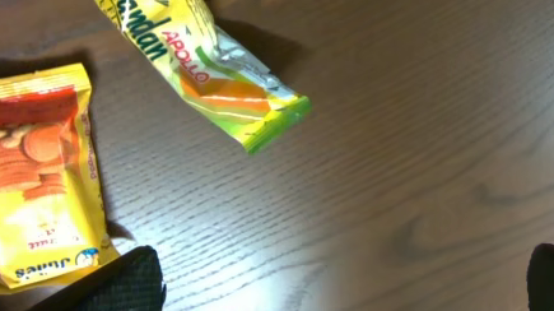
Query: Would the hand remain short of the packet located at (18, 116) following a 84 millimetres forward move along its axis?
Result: yep
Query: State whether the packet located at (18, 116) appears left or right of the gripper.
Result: left
